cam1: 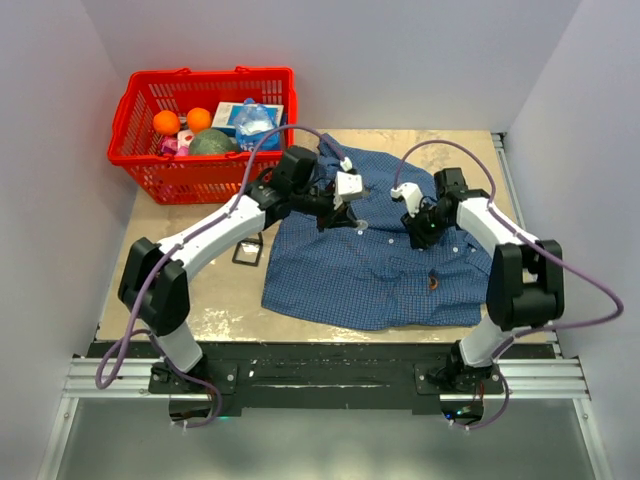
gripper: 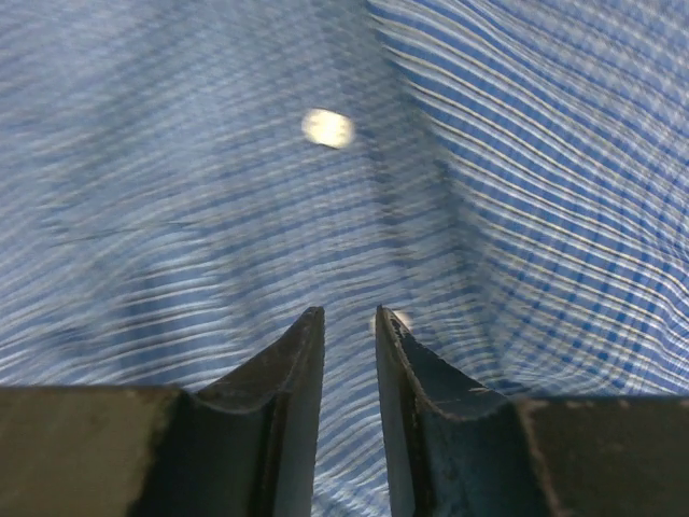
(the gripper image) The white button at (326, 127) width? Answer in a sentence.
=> The physical width of the white button at (326, 127) comes out to 0.013 m.
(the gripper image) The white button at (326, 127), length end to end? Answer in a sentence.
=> The maximum extent of the white button at (326, 127) is roughly 0.022 m.
